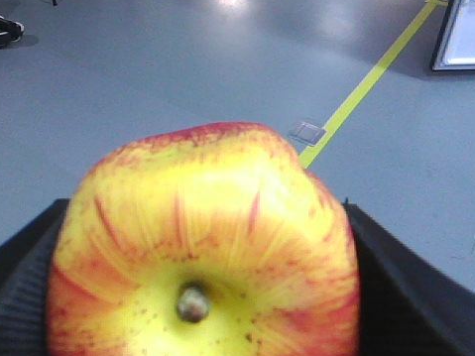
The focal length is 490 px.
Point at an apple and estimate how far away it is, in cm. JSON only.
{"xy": [203, 254], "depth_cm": 9.0}
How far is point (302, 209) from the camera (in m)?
0.092
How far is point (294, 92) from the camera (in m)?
2.165
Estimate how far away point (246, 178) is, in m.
0.091
